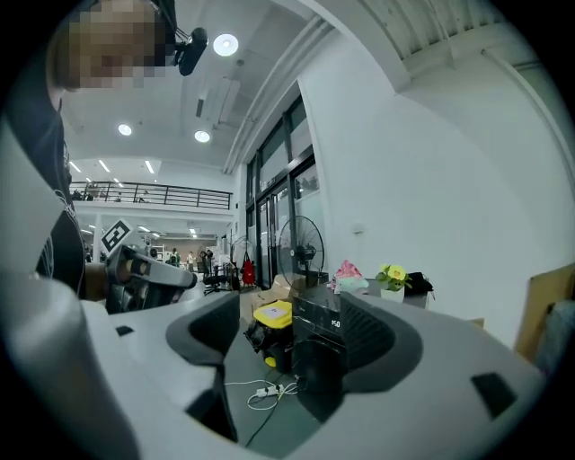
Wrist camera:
* **distance from camera to the spot at (285,207):** 2.80 m
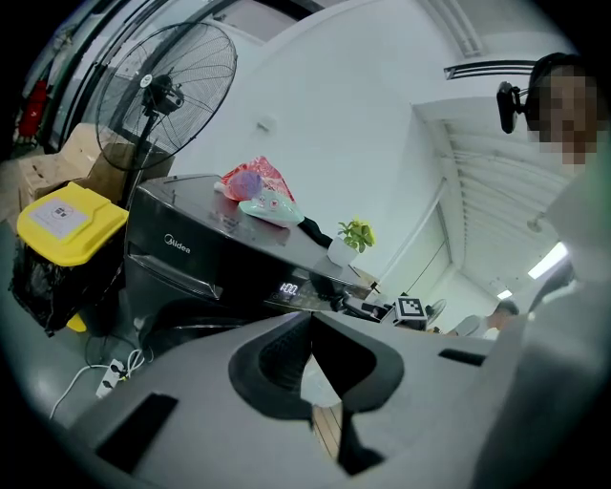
* **distance from camera to the spot at (340,112):** 0.79 m
